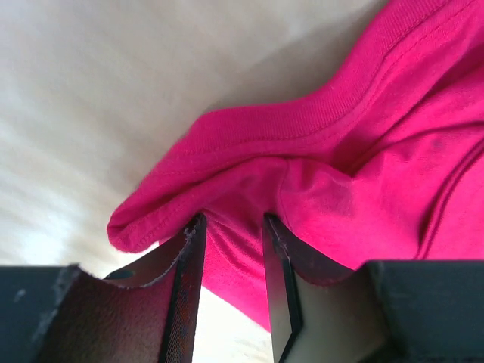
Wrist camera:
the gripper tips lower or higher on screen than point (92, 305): higher
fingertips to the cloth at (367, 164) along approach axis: 0.4 in
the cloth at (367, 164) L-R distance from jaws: 2.4 in right
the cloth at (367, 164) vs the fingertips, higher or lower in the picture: higher
